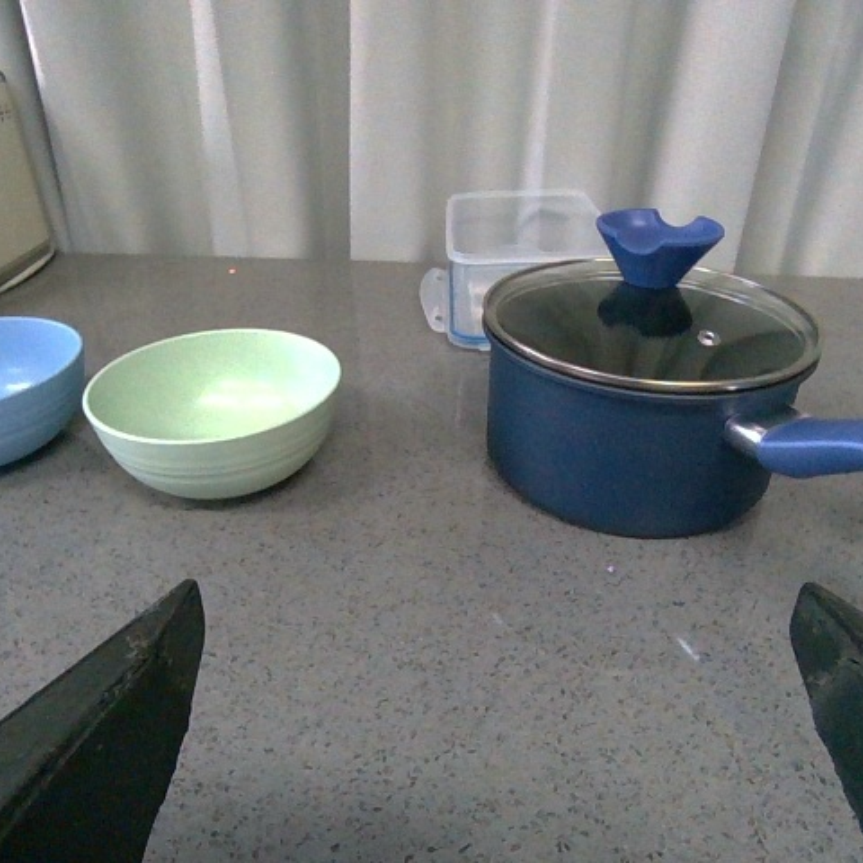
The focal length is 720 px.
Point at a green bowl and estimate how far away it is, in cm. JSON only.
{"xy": [211, 414], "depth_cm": 42.9}
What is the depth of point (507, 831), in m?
0.227
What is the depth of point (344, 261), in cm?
74.9
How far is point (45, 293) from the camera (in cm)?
66.6
